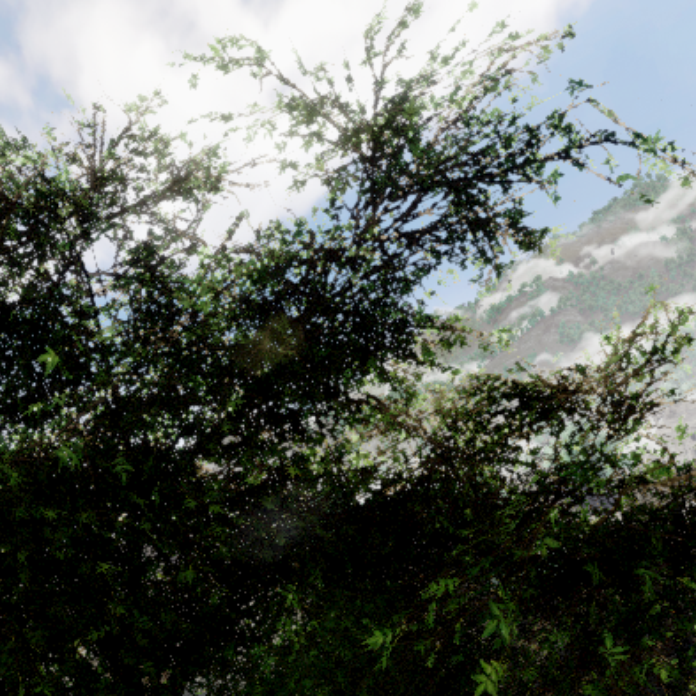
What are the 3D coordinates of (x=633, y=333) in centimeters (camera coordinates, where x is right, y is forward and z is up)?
(238, 523, 8)

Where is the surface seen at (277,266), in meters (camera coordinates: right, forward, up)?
(-0.42, 3.30, 0.45)

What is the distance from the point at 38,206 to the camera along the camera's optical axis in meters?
4.60

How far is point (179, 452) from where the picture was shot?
3456 mm

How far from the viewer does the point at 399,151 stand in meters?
3.30

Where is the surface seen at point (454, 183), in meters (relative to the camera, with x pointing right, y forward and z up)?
(0.63, 3.81, 1.00)

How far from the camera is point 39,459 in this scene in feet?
9.67

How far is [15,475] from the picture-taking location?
108 inches

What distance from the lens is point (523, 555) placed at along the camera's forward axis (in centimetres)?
259

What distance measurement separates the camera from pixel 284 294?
3.35m

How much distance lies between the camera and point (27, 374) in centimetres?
406

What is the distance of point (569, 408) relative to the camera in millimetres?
7099
